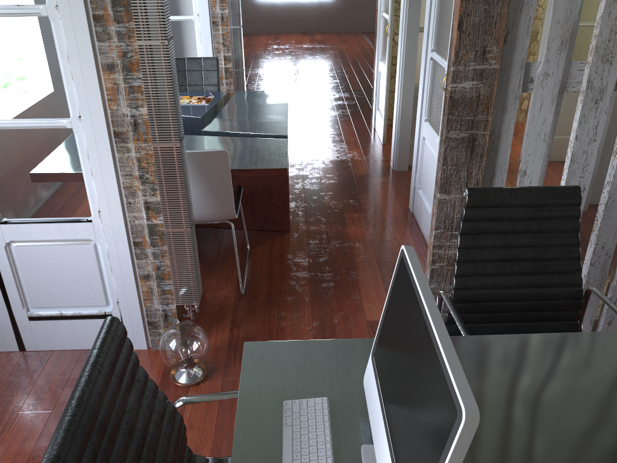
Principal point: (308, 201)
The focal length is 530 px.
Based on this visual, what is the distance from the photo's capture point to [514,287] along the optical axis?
77.6 inches

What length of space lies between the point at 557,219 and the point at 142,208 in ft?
5.44

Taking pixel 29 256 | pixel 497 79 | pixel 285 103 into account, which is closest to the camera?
pixel 497 79

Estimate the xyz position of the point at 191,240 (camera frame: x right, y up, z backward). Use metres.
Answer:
(-0.51, -0.17, -2.35)

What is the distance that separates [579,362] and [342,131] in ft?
13.9

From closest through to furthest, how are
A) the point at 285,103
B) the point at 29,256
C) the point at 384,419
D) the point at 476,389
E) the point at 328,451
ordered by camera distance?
the point at 384,419 < the point at 328,451 < the point at 476,389 < the point at 29,256 < the point at 285,103

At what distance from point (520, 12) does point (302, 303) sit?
1.82m

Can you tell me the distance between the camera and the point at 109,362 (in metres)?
1.18

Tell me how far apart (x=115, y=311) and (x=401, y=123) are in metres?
2.80

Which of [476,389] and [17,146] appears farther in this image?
[17,146]

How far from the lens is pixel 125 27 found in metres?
1.96

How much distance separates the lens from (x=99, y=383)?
1.11m

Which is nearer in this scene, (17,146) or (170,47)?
(170,47)

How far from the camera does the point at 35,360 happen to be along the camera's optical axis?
259 cm

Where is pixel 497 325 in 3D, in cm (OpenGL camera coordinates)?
(72, -47, -203)

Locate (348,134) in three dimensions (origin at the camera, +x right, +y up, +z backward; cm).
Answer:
(41, 69, -550)

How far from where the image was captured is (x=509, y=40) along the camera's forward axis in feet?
6.50

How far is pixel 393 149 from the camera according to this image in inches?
181

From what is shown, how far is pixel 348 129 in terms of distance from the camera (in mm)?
5637

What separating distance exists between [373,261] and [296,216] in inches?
30.8

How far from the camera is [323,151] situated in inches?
200

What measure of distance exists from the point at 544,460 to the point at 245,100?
11.5 ft
